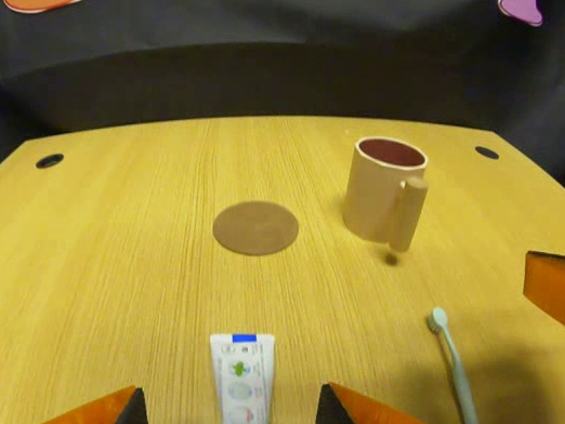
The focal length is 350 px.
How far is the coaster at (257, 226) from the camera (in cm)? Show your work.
Physical size: about 8.3 cm
Edge pixels: (212, 228), (298, 228)
Size in pixels = 298 - 212 = 86 px
Distance from the camera = focal length * physical size / size in pixels = 350 * 8.3 / 86 = 33.8 cm
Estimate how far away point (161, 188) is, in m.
0.391
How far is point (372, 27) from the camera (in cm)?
45.0
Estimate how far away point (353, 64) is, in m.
0.509
